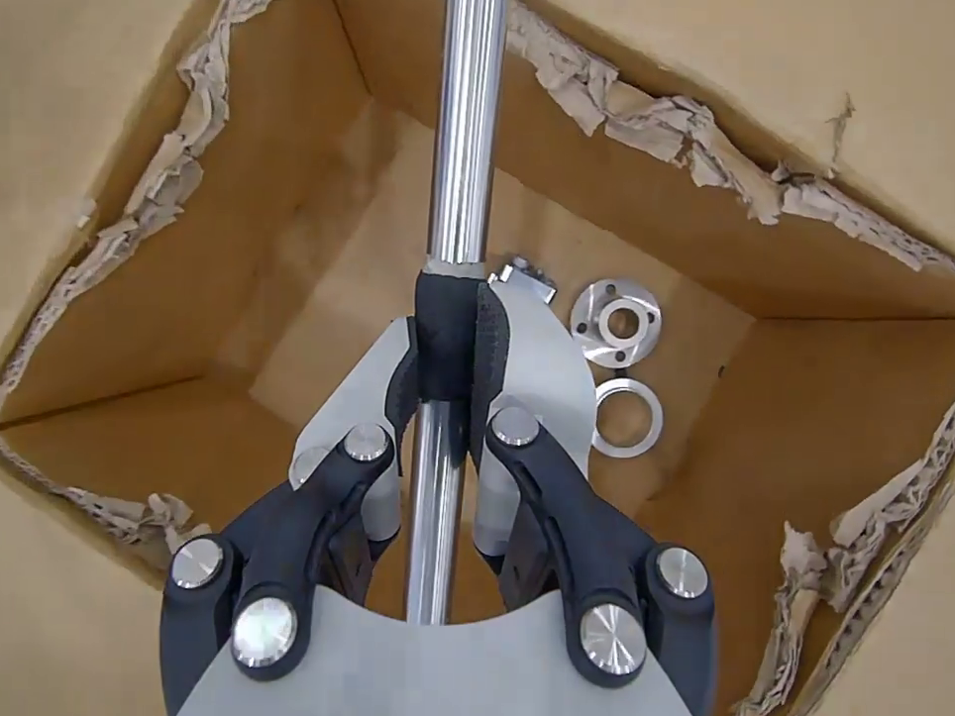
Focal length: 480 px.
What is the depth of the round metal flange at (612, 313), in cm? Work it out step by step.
True size ≈ 5.8 cm
Opposite edges: (594, 283), (640, 360)
Size in the image = √((640 - 594)² + (360 - 283)²) = 90 px
Depth = focal length × true size / size in the image = 480 × 5.8 / 90 = 30.9 cm
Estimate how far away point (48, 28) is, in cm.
17.5
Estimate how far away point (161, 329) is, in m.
0.232
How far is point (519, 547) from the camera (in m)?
0.080
